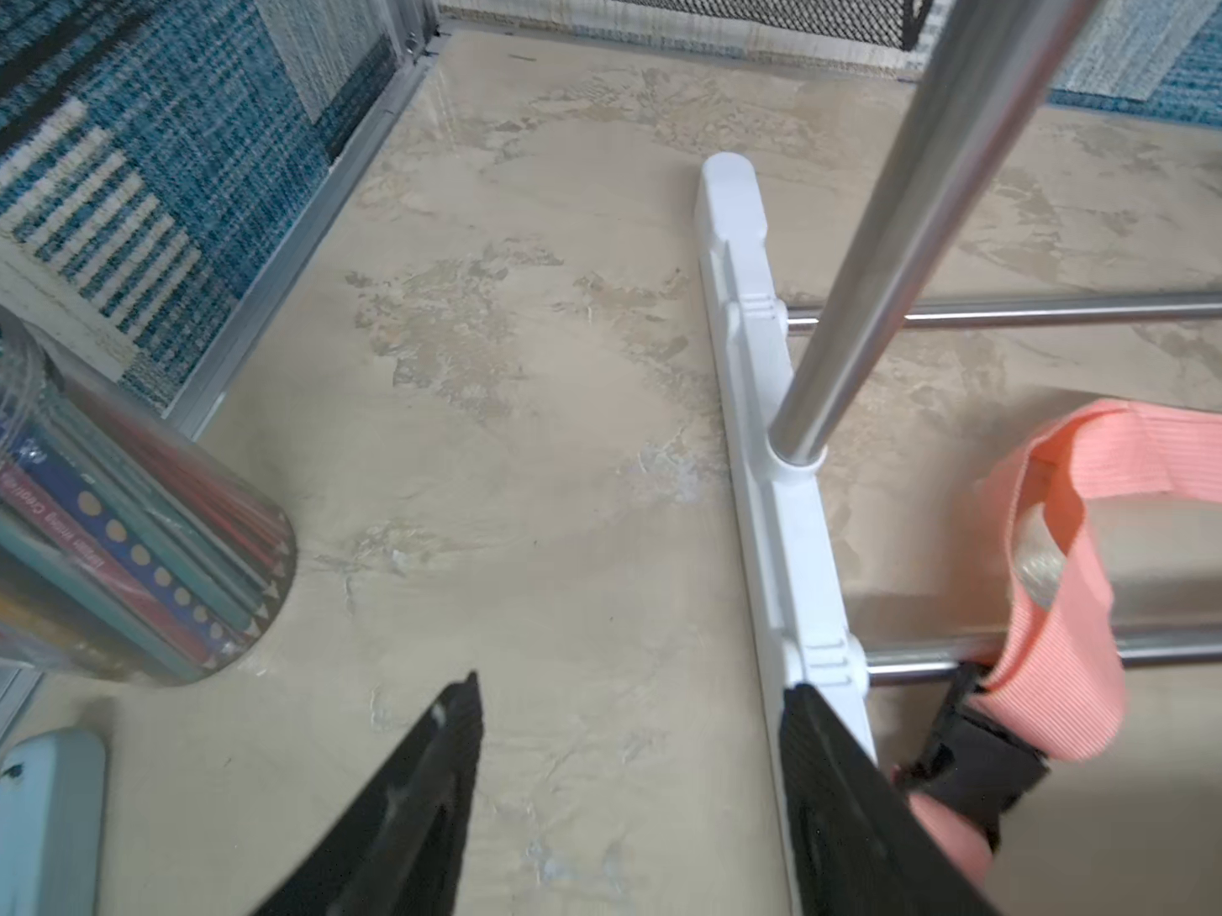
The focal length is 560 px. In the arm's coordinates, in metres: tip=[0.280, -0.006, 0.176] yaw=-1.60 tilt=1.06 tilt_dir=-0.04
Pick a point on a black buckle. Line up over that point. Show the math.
Black buckle: pixel (977, 766)
Spot straight below the gripper: (623, 764)
Error right in the picture ≈ 0.130 m
Error up in the picture ≈ -0.001 m
Picture right, in the arm's axes = (cos(yaw), sin(yaw)) = (cos(-1.60), sin(-1.60)) = (-0.029, -1.000)
Picture up, in the arm's axes = (-sin(yaw), cos(yaw)) = (1.000, -0.029)
Move = error right · picture right + error up · picture up = 0.130 · (-0.029, -1.000) + (-0.001) · (1.000, -0.029) = (-0.005, -0.130) m
New position = tip + move = (0.280, -0.006) + (-0.005, -0.130) = (0.275, -0.136) m
Length of the move = √((-0.005)² + (-0.130)²) = 0.130 m
Lined up before the move (within 0.02 m)? 0.130 ≥ 0.02, so no
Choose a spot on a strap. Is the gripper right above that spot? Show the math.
Strap: pixel (1129, 448)
Spot straight below the gripper: (623, 764)
Error right in the picture ≈ 0.248 m
Error up in the picture ≈ 0.124 m
Picture right, in the arm's axes = (cos(yaw), sin(yaw)) = (cos(-1.60), sin(-1.60)) = (-0.029, -1.000)
Picture up, in the arm's axes = (-sin(yaw), cos(yaw)) = (1.000, -0.029)
Move = error right · picture right + error up · picture up = 0.248 · (-0.029, -1.000) + 0.124 · (1.000, -0.029) = (0.117, -0.252) m
New position = tip + move = (0.280, -0.006) + (0.117, -0.252) = (0.397, -0.258) m
Length of the move = √(0.117² + (-0.252)²) = 0.278 m
Lined up (within 0.02 m)? 0.278 ≥ 0.02, so no
